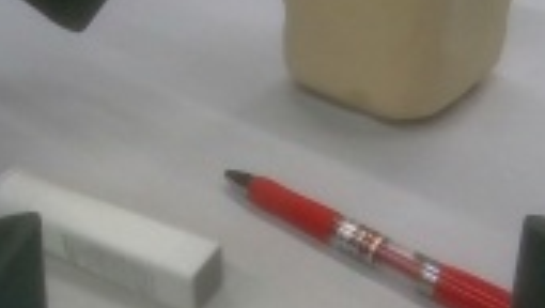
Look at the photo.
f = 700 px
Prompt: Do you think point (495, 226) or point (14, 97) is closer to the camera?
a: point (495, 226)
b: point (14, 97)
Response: a

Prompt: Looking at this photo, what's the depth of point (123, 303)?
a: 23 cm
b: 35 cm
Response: a

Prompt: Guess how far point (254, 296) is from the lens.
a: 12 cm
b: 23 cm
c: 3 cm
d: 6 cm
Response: b

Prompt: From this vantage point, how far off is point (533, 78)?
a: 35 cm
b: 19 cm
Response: a

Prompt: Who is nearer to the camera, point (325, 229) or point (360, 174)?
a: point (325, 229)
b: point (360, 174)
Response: a

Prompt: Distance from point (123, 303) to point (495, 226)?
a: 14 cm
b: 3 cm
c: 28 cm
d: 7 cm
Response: a

